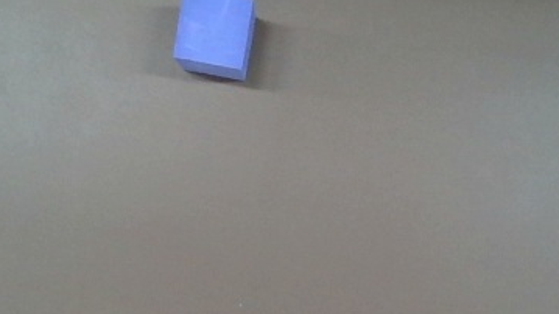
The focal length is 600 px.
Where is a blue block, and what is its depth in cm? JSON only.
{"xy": [215, 31], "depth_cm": 51.0}
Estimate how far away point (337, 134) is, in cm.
57.7
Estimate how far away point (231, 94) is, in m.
0.574
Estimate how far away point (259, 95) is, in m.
0.573
